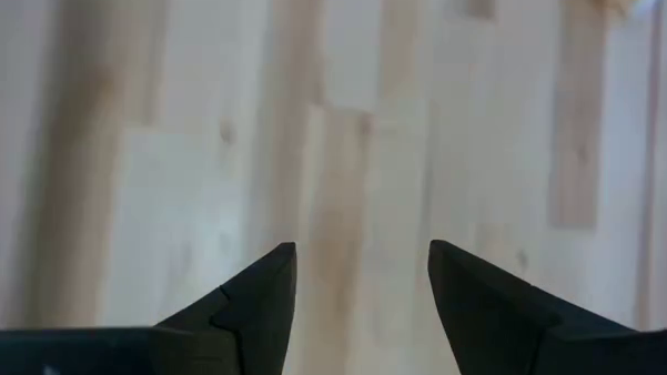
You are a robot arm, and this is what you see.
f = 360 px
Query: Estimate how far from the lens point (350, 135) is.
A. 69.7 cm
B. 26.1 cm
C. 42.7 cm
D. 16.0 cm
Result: B
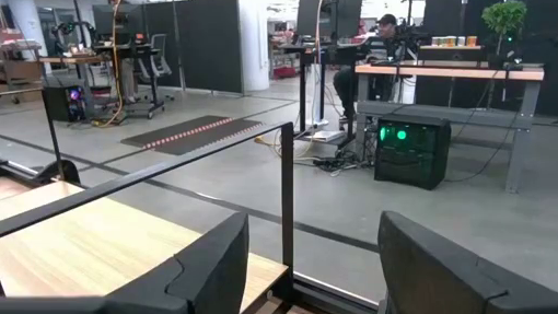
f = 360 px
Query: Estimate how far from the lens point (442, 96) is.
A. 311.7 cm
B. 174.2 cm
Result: A
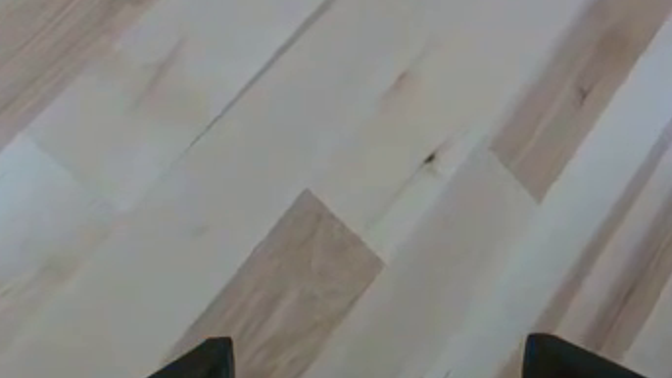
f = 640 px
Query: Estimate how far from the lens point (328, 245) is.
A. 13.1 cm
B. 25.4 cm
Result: B
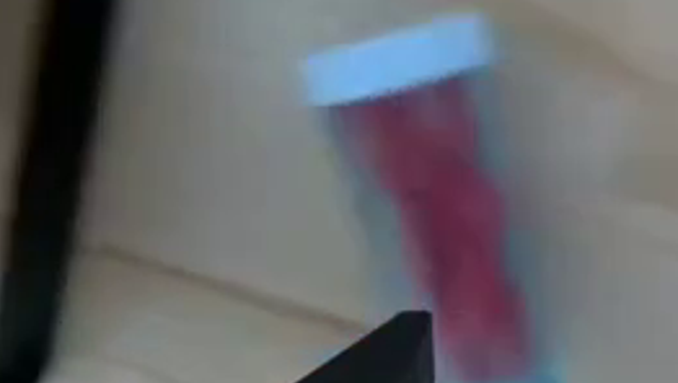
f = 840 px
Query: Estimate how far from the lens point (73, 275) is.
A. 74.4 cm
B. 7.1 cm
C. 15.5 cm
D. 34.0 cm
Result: C
